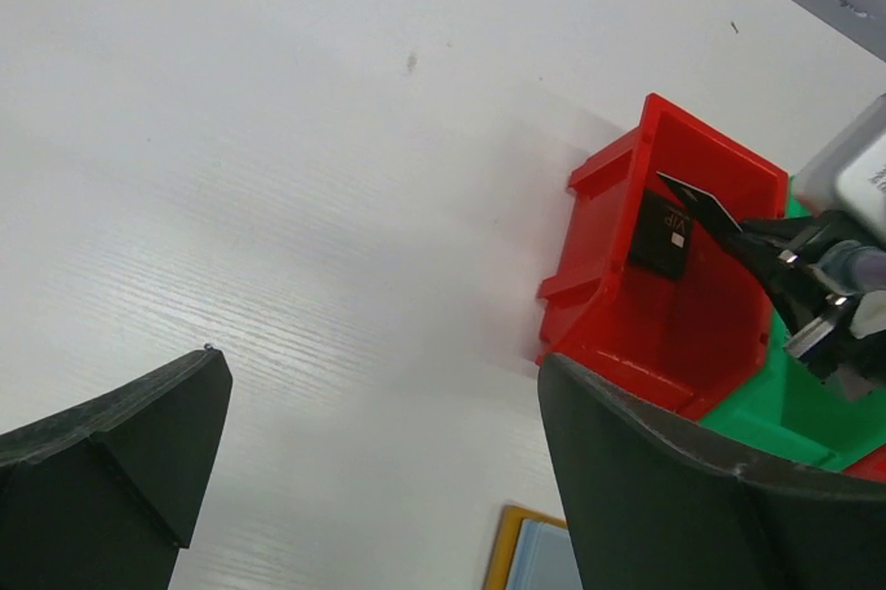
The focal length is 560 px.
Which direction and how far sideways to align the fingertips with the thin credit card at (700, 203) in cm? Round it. right: 17 cm
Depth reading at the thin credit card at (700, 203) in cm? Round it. 31 cm
